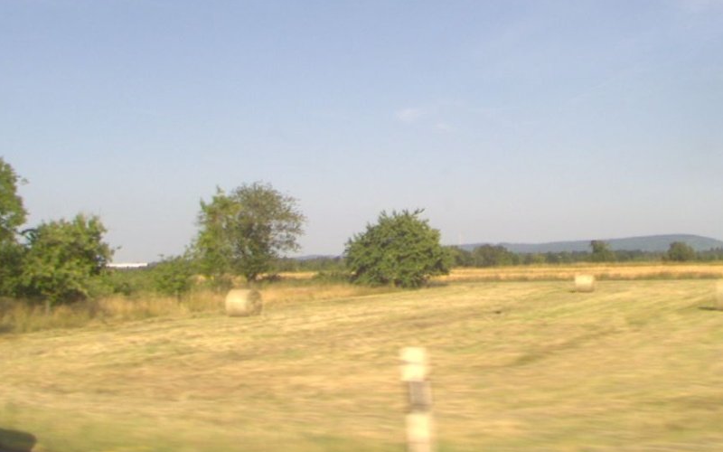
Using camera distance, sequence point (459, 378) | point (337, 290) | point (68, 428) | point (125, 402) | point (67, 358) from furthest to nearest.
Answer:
1. point (337, 290)
2. point (67, 358)
3. point (459, 378)
4. point (125, 402)
5. point (68, 428)

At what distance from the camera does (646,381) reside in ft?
54.5

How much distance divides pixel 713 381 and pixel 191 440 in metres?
11.7

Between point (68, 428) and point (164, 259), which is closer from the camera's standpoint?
point (68, 428)

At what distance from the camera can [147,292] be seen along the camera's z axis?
49.8m

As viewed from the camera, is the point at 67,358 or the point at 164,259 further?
the point at 164,259

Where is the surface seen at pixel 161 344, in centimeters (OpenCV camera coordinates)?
(-625, 357, 2769)

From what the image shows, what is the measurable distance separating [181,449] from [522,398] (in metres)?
8.05

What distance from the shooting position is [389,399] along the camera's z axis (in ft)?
48.2

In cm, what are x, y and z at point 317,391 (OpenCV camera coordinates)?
(-80, 293, 1612)

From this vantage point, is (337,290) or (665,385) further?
(337,290)

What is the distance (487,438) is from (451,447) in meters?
1.36

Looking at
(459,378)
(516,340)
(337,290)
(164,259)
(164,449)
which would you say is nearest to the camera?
(164,449)

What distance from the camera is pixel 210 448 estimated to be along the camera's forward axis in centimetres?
806

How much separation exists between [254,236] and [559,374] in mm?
57251

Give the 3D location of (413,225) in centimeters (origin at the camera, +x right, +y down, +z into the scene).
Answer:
(454, 1, 7776)

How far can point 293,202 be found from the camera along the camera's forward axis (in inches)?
2978

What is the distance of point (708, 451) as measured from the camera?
9.47 metres

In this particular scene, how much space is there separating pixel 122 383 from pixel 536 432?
1023 cm

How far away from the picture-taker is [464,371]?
18.9 meters

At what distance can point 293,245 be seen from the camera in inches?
2976

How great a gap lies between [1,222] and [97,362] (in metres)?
16.2

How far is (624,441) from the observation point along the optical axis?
35.6 feet
